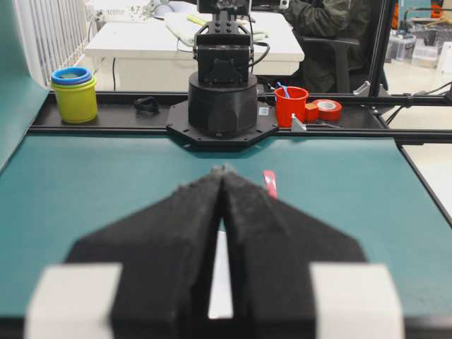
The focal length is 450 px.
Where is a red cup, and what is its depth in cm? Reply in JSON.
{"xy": [291, 106], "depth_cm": 83.5}
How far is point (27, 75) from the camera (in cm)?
84.9
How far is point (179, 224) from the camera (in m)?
0.075
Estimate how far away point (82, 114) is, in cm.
84.4
